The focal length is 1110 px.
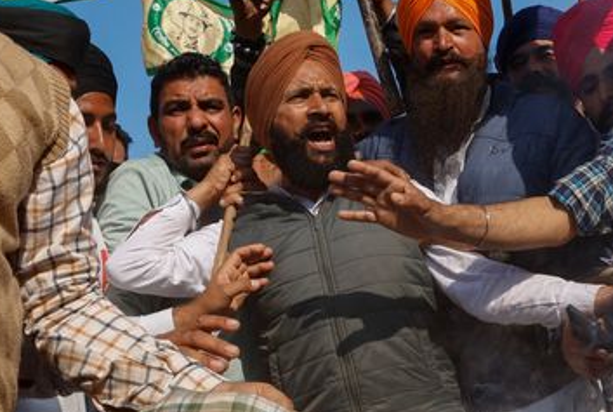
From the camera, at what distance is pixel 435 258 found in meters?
3.34

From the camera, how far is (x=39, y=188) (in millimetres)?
2016

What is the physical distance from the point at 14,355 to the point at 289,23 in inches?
134

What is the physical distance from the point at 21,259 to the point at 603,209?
1.67 metres

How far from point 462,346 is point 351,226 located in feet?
1.68

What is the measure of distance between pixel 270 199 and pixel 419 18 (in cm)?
85

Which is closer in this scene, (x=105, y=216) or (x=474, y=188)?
(x=474, y=188)

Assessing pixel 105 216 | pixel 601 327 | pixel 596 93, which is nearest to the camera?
pixel 601 327

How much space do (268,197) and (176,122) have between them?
1.06m

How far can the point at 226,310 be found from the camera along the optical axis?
323 cm

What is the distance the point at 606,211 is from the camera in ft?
10.0

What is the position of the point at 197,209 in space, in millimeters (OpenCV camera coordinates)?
(-358, 13, 3739)

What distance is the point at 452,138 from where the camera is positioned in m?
3.63

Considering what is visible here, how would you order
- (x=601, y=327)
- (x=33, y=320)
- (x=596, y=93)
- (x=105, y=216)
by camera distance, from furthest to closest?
(x=105, y=216)
(x=596, y=93)
(x=601, y=327)
(x=33, y=320)

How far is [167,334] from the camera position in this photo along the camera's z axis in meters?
2.82

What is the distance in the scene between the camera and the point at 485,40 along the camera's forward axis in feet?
12.6

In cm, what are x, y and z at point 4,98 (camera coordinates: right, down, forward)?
(-49, -18, 191)

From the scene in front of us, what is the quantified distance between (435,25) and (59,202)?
205 centimetres

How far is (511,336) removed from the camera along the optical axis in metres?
3.34

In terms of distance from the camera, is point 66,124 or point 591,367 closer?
point 66,124

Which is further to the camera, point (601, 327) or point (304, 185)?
point (304, 185)

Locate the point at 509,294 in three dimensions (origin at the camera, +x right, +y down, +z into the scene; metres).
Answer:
(0.58, 0.25, 3.13)

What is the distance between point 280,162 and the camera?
143 inches
